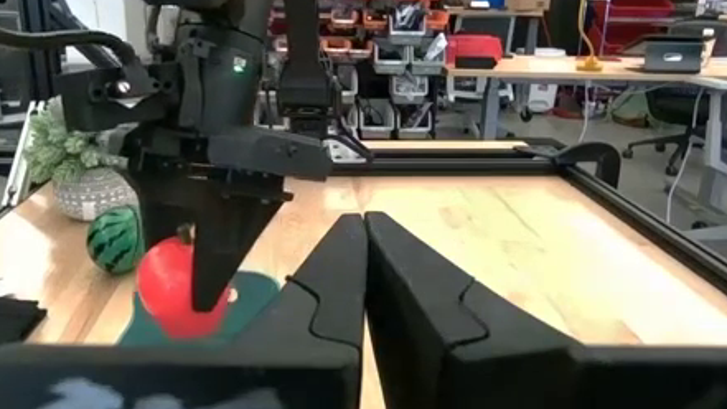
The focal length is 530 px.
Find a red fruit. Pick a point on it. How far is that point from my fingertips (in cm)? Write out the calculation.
Where the fingertips would meet: at (359, 231), depth ≈ 10.9 cm
Red fruit: at (165, 269), depth ≈ 32.0 cm
Forward = object depth − fingertip depth = 32.0 − 10.9 = 21.1 cm
Right of the fingertips ≈ -9.6 cm
Down from the fingertips ≈ 5.9 cm
Distance = √(forward² + right² + down²) = √(21.1² + (-9.6)² + 5.9²) = 23.9 cm
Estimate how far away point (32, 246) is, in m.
0.55
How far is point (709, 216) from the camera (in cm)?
247.7
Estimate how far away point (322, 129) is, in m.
0.76
